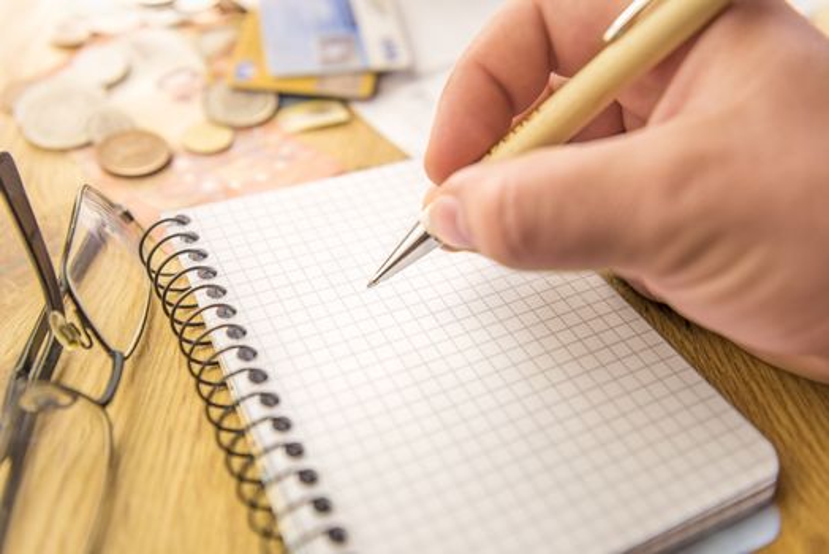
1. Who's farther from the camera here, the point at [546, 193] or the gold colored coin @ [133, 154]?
The gold colored coin @ [133, 154]
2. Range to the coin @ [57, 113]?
About 15.5 inches
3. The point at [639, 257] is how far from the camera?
About 11.2 inches
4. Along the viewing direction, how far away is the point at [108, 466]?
About 11.6 inches
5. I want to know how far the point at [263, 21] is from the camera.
About 17.1 inches
